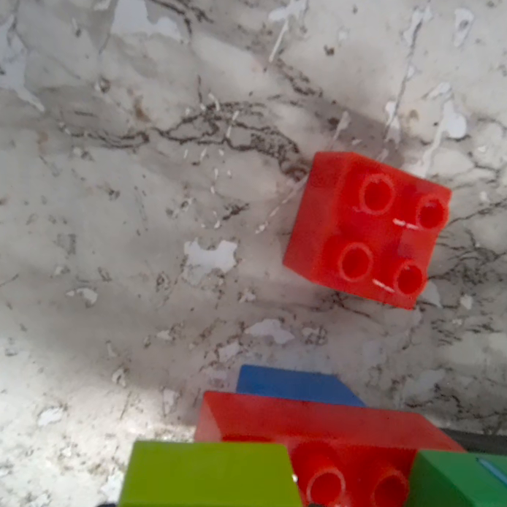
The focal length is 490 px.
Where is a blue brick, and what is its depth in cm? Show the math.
Pixel: (259, 379)
Opposite edges: (238, 378), (353, 392)
Apparent size = √((353 − 238)² + (392 − 378)²) = 116 px
True size ≈ 3.4 cm
Distance = focal length × true size / apparent size = 490 × 3.4 / 116 = 14.4 cm
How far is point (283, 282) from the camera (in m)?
0.143
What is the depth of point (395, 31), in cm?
13.7
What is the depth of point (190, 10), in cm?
12.4
